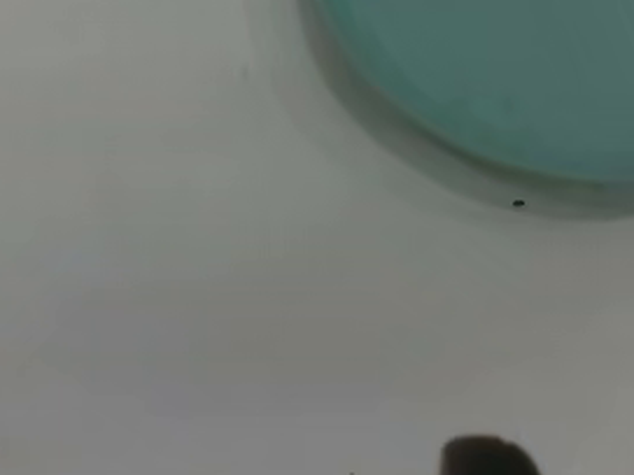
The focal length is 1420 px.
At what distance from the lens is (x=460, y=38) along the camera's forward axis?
0.499 meters

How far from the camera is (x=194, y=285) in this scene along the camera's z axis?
463 mm

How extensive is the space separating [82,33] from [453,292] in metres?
0.161

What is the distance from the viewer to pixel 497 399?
1.469 ft

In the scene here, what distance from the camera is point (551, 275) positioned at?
1.526 feet

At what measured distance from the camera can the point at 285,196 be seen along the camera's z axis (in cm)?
47.6

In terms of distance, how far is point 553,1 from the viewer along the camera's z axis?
19.92 inches

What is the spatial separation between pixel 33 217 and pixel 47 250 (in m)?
0.013

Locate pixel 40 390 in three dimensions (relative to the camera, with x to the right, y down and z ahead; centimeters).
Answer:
(-8.7, 4.8, 44.7)

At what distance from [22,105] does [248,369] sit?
12.5cm

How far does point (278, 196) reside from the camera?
47.6 centimetres

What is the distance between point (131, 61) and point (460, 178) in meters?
0.122

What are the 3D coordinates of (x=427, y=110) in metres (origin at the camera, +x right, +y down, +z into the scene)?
(0.037, -0.043, 0.485)

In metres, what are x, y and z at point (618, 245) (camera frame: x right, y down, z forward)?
(0.098, 0.003, 0.470)

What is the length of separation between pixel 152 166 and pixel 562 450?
16.3 cm

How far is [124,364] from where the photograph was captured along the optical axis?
0.451 m

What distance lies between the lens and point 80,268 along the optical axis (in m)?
0.465

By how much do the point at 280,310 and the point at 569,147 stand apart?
0.112 m
